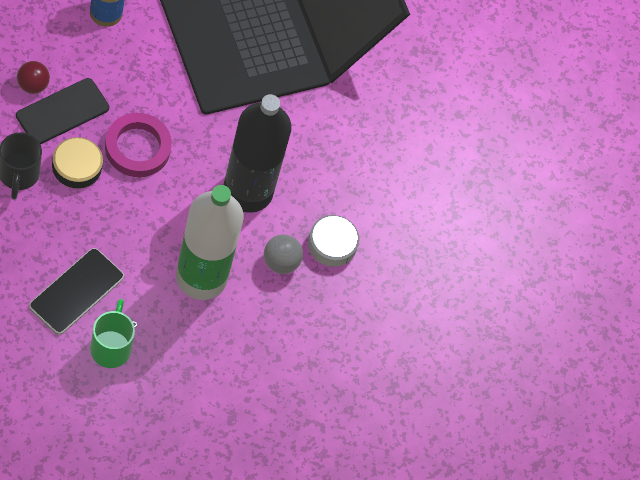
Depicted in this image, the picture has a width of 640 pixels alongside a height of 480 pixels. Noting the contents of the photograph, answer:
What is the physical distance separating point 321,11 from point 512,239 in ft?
1.74

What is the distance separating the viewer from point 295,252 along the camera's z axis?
426.6 centimetres

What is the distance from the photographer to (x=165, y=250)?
14.110 ft

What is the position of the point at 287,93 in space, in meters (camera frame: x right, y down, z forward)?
(-0.057, -0.257, 4.458)

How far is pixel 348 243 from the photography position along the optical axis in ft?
14.16

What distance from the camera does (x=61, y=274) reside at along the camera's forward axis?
425.4 cm

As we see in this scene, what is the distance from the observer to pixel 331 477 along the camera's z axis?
416.5 centimetres

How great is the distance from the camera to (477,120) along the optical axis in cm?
449.9

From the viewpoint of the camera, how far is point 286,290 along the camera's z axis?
169.31 inches

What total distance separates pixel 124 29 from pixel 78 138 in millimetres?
255

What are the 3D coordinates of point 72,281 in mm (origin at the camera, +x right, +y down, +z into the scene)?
(-413, 69, 4242)

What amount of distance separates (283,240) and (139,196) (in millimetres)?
267

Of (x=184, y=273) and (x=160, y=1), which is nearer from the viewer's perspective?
(x=184, y=273)

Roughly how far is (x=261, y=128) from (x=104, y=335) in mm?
438

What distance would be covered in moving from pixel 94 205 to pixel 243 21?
0.45 metres

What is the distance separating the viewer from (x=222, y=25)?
4.50 m

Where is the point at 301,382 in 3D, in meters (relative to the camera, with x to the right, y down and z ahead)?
(-0.031, 0.237, 4.231)

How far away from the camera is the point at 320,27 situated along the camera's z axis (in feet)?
14.75

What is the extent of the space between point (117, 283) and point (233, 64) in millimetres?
473
